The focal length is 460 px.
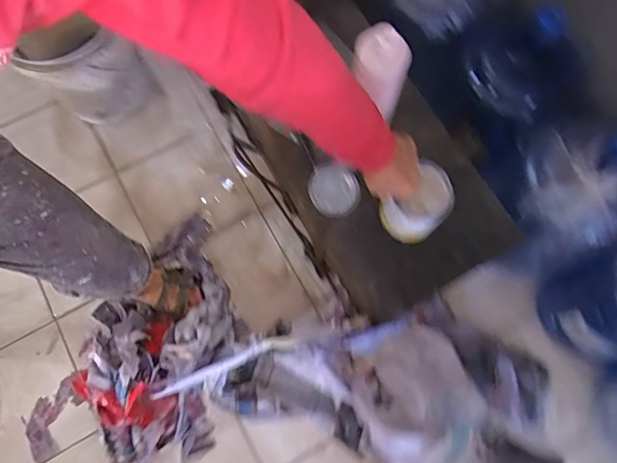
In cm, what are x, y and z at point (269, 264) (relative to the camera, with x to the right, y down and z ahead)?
(-10.4, 8.6, 120.3)

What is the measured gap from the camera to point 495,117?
3.075 feet

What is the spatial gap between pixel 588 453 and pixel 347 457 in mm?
542

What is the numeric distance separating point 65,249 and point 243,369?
2.008ft

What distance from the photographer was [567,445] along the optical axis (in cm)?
106.9

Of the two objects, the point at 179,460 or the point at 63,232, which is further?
the point at 179,460

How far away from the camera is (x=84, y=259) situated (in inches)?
25.76

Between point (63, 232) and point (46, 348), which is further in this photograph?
point (46, 348)

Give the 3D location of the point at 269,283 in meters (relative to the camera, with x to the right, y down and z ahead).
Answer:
(-0.103, 0.136, 1.190)

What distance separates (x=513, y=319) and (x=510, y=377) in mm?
142

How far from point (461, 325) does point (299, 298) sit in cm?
41.2

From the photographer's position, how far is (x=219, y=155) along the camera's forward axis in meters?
1.28

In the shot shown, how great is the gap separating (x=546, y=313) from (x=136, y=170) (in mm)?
1112

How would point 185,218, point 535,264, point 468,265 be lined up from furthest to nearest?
point 185,218 > point 535,264 > point 468,265

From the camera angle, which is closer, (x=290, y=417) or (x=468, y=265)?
(x=468, y=265)

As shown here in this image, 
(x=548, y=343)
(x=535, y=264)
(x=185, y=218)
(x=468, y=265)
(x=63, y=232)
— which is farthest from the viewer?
(x=185, y=218)

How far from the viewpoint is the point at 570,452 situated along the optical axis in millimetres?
1061

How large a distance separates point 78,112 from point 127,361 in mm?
678

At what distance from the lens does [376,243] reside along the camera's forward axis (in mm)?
839

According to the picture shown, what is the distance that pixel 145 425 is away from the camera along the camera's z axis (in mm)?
1060

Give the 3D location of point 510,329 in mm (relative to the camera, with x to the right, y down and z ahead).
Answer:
(506, 246, 1147)

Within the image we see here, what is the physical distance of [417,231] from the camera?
2.460 feet

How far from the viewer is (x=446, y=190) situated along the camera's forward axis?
73.7cm
